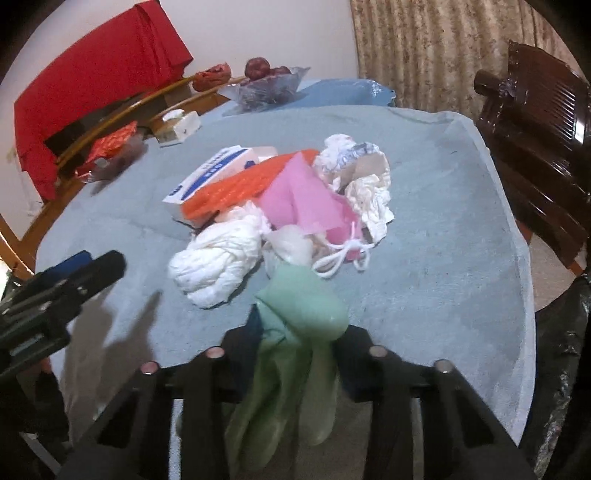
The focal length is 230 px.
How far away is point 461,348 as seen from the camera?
9.0cm

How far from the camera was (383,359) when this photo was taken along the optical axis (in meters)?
0.070

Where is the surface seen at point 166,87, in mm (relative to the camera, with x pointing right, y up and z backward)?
(-683, 870, -822)

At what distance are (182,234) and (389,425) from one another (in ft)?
0.740

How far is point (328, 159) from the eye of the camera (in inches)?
6.41

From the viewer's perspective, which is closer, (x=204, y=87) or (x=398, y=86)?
(x=204, y=87)

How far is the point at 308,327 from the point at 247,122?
42.4 centimetres

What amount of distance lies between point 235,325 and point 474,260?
0.163 m

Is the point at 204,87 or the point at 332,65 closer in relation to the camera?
the point at 204,87

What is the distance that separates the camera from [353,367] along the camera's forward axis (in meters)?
0.071

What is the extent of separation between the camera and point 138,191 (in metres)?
0.338

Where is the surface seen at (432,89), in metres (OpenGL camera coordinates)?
(1.191, 1.408, -1.313)

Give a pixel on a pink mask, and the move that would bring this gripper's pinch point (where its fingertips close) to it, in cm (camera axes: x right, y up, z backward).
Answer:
(310, 199), offset (0.9, 7.0, -1.3)

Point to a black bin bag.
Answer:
(565, 350)

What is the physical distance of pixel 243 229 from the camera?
0.457 ft

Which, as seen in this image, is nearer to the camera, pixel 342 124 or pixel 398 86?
pixel 342 124

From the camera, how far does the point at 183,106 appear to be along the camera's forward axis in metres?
0.956

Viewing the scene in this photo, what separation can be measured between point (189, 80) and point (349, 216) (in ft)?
4.637

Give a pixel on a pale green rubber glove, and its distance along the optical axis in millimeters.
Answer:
(299, 332), 99 millimeters

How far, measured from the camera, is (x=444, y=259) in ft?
0.425
